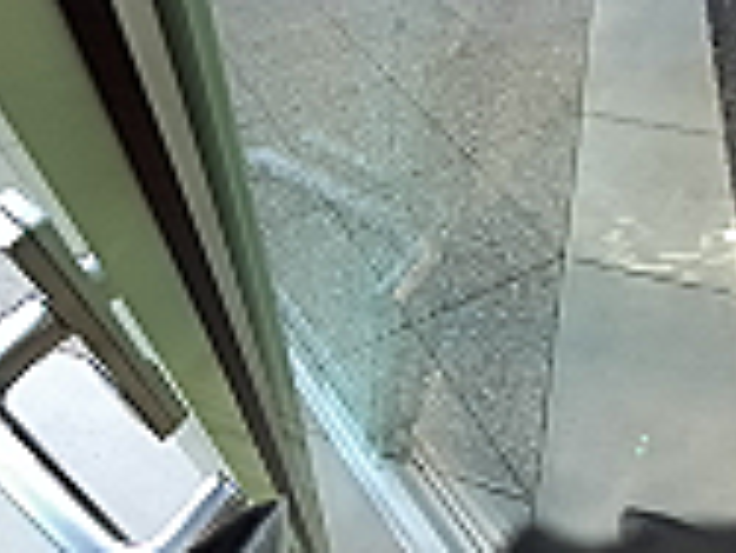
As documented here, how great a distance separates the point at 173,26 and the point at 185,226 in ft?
0.246

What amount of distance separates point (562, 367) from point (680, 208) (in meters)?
0.634

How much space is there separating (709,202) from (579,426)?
807 mm

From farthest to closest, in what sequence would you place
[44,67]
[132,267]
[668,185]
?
1. [668,185]
2. [132,267]
3. [44,67]

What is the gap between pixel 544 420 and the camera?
44.94 inches

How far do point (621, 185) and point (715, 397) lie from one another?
62.5 centimetres

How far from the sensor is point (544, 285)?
4.315ft

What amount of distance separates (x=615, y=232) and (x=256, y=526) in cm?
147.2

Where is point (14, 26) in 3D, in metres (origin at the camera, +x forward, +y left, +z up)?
(0.137, 0.089, 0.064)

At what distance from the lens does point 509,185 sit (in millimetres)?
1242

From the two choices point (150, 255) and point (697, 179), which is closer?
point (150, 255)

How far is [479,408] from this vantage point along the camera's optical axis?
1155 mm

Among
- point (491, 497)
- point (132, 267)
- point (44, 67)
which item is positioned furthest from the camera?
point (491, 497)

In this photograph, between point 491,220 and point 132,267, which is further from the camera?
point 491,220

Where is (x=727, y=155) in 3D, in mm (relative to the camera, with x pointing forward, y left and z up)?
(1603, -1100, 371)

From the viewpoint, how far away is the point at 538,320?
1.263m

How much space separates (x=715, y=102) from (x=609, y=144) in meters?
0.484

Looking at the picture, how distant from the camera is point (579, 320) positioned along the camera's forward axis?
1264 mm

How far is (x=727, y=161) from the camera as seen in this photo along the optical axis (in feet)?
5.212

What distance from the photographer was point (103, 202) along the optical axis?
18.9cm

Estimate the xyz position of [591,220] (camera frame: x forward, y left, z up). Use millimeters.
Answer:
(1424, -604, 151)

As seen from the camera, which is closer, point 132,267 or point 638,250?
point 132,267

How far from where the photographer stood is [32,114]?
6.03 inches
